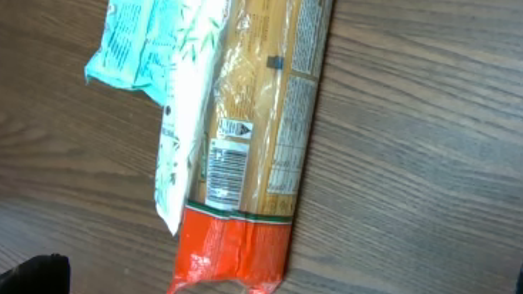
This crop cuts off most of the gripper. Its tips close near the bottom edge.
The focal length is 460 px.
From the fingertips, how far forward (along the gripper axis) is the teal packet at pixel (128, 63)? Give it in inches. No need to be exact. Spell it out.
Eleven inches
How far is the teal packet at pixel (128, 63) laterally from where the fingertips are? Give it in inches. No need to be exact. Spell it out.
Five inches to the left
